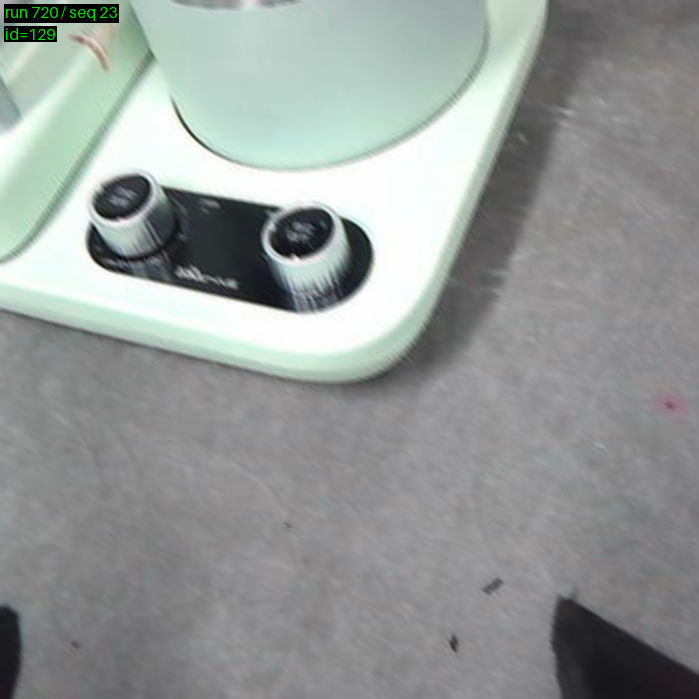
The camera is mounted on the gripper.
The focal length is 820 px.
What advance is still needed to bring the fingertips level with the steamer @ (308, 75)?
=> 25.1 centimeters
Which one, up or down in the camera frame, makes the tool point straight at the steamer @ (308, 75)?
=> up
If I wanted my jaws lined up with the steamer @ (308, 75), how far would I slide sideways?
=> right 0.9 centimeters
